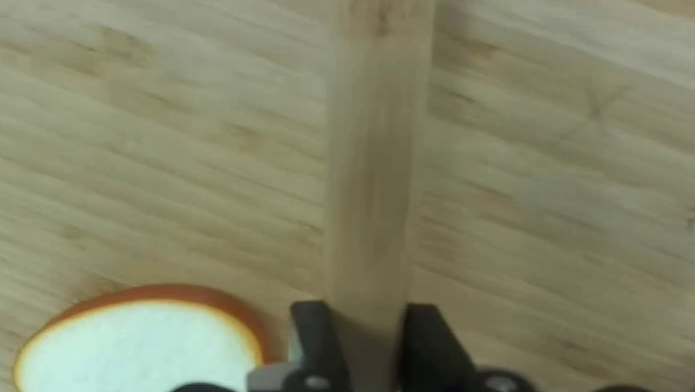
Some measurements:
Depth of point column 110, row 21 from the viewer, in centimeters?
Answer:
Roughly 23.0 centimeters.
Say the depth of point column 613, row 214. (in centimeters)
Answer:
I'd say 23.7 centimeters.
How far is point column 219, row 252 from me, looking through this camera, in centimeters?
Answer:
Somewhere near 25.2 centimeters.
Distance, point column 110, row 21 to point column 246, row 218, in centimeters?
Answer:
Best guess: 7.7 centimeters.
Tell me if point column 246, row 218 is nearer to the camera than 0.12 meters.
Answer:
no
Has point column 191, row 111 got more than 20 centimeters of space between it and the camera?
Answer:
yes
